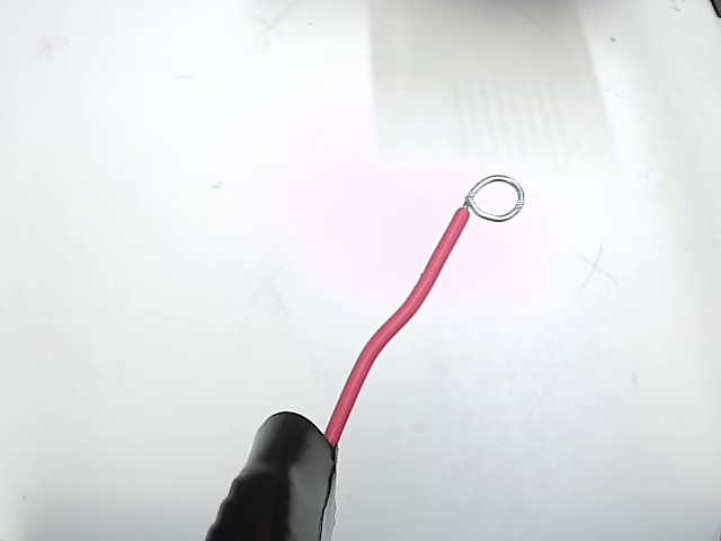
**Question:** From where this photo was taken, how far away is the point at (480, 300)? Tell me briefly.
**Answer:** 26 centimeters.

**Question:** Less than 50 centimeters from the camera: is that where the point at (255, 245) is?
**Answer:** Yes.

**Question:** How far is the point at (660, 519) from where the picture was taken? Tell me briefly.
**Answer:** Close to 22 centimeters.

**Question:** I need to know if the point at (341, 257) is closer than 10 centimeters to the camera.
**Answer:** No.

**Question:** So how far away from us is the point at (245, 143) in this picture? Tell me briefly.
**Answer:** Looks like 28 centimeters.

